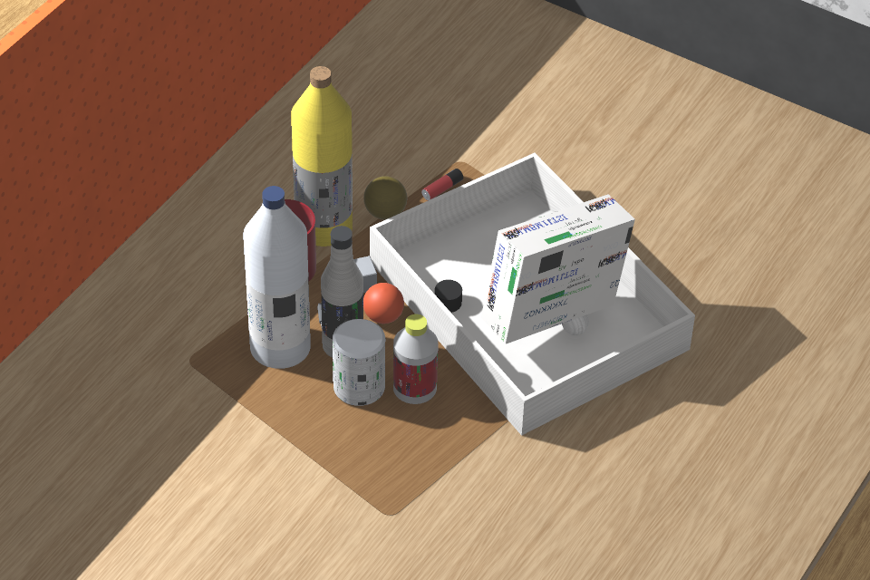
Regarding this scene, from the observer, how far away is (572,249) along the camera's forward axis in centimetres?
314.9

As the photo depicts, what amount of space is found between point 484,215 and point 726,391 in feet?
1.60

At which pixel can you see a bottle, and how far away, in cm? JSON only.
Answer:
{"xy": [340, 286], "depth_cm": 315.1}

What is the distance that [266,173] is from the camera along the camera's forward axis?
11.546ft

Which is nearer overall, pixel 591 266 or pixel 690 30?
pixel 591 266

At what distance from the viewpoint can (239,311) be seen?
10.892ft

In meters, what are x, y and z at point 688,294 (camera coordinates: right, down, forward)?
(0.379, 0.006, 3.362)

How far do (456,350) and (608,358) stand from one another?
0.23 meters

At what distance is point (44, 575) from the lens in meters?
2.99

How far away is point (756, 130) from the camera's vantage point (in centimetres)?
360.9

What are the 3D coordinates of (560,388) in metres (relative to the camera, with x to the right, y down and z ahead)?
(0.176, 0.138, 3.147)

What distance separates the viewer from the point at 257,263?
309.2 cm

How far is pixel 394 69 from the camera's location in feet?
12.11

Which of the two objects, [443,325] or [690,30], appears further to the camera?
[690,30]

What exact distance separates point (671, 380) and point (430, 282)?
1.287 feet

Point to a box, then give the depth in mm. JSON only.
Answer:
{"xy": [556, 268], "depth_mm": 3156}

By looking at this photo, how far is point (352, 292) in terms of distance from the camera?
315.9cm

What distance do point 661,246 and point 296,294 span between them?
612 mm

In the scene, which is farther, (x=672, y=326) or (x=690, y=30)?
(x=690, y=30)
